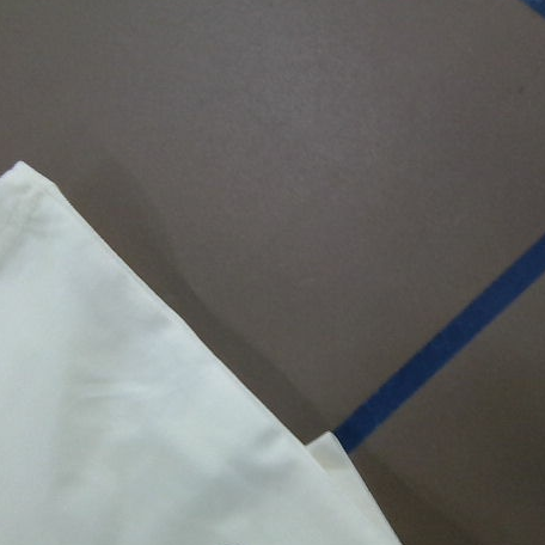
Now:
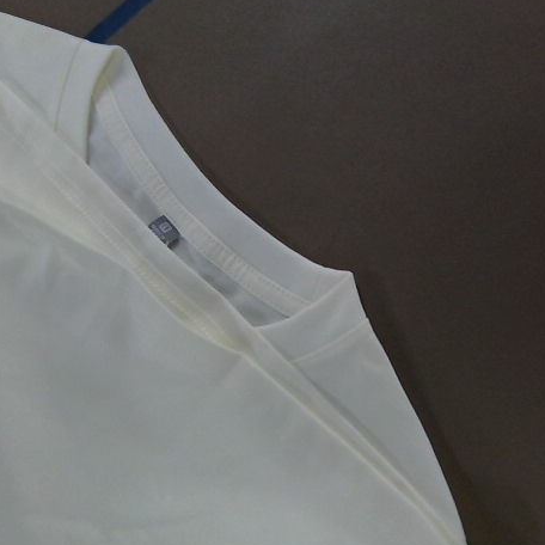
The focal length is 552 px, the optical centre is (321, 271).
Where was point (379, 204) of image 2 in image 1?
out of view
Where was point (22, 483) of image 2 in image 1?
out of view
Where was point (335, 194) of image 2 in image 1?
out of view
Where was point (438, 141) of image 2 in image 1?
out of view
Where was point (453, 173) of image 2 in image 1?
out of view
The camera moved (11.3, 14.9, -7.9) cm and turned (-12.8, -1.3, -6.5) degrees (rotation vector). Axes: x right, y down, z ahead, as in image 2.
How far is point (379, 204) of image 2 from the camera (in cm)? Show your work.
Same point in image 1: out of view, so can't triangulate
Depth by eye ≈ 25.8 cm
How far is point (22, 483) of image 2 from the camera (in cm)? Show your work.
Same point in image 1: out of view, so can't triangulate
Depth by eye ≈ 26.7 cm
